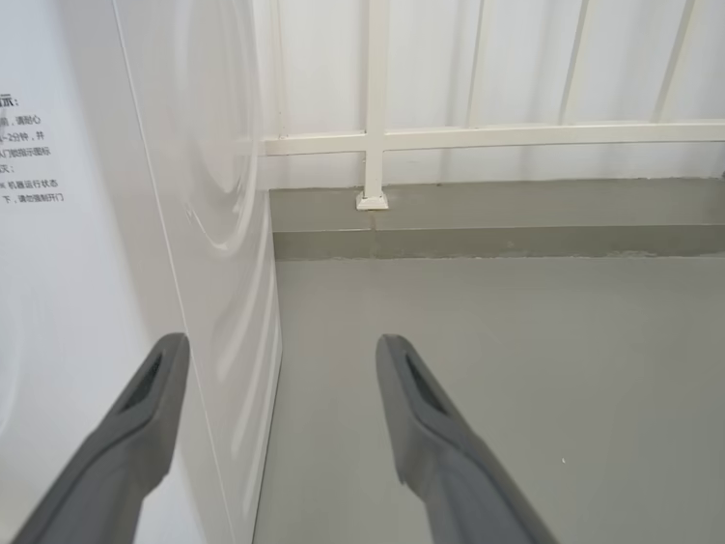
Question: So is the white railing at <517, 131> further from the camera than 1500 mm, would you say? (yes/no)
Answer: No

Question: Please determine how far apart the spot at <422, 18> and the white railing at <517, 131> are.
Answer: About 336 mm

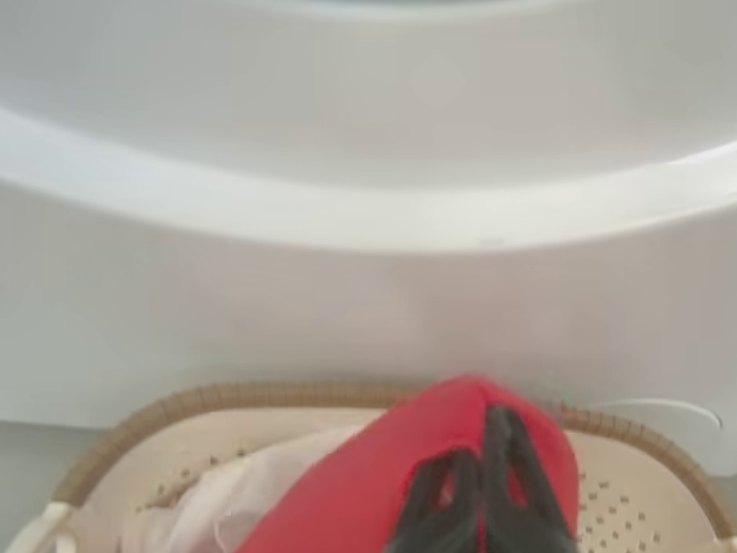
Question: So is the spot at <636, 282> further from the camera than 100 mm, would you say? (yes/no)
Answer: Yes

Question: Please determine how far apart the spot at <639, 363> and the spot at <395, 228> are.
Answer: About 154 mm

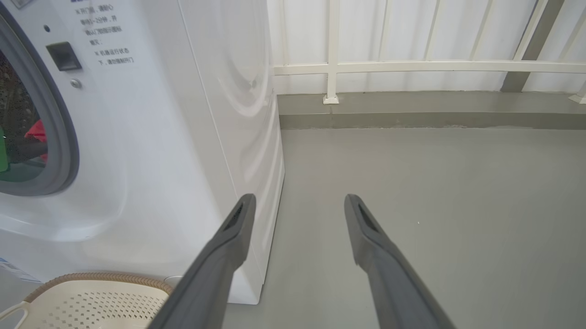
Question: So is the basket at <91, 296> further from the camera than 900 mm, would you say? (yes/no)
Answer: No

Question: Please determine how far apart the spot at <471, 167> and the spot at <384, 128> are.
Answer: About 394 mm

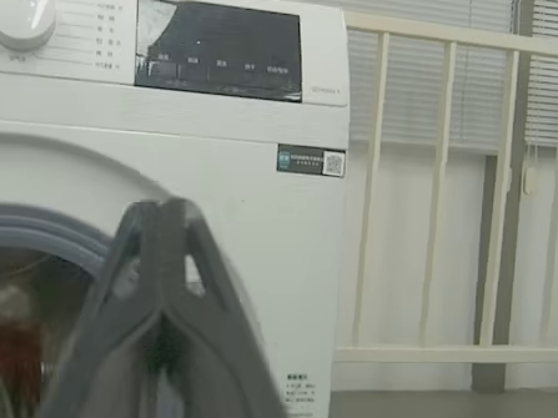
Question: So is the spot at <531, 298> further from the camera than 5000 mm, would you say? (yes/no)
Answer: No

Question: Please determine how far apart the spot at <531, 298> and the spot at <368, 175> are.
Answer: About 696 mm

